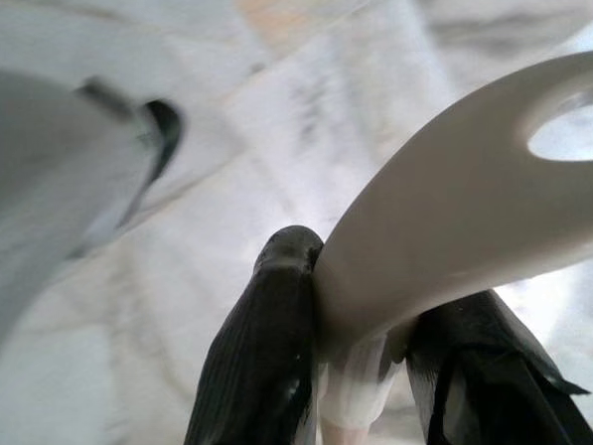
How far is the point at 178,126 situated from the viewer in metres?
0.557

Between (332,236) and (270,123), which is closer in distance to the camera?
(332,236)

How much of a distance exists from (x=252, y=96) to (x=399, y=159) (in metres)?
0.536

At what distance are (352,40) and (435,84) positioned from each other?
0.481 feet

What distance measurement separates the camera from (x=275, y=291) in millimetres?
61

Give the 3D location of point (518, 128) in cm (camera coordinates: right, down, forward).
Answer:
(3.4, -1.4, 6.1)

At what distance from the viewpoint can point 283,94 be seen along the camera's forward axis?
578mm

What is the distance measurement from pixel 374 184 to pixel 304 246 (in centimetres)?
1.9

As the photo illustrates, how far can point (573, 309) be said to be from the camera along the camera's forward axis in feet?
2.531

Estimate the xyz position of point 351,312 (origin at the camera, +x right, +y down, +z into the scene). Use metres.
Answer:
(0.009, 0.015, 0.066)

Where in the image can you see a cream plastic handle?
[446, 216]

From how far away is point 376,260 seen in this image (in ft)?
0.208

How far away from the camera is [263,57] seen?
56.2cm

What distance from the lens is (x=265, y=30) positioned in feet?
1.820

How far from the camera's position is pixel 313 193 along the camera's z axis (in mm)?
619

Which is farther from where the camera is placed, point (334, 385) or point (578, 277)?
point (578, 277)

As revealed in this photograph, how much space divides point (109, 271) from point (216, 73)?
32.8 centimetres

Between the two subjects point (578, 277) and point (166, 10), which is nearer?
point (166, 10)
